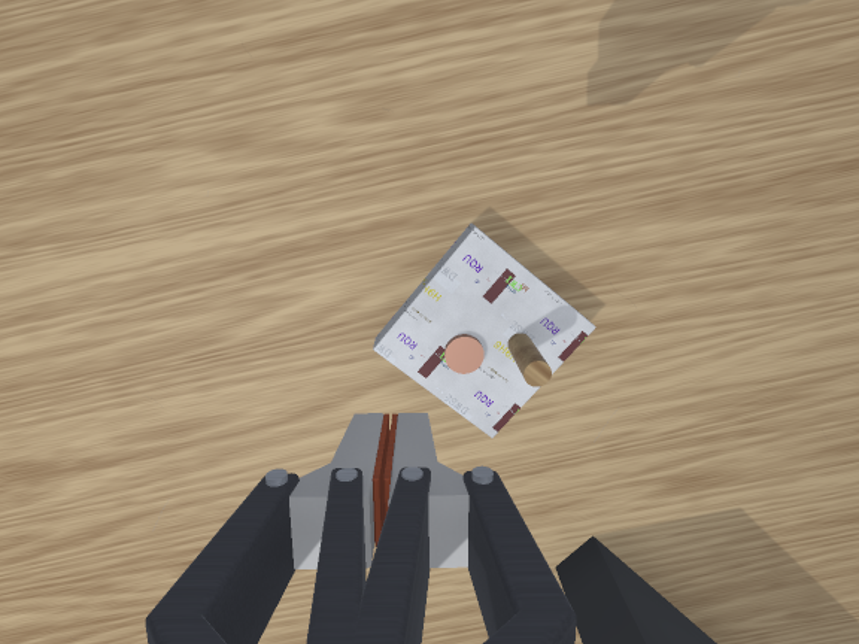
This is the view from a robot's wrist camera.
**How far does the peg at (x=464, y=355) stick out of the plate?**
0.6 centimetres

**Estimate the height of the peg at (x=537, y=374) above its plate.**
5.5 centimetres

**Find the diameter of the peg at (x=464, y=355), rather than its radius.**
2.9 centimetres

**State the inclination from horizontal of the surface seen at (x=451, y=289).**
0 deg

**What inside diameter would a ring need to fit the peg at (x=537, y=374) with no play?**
1.8 centimetres

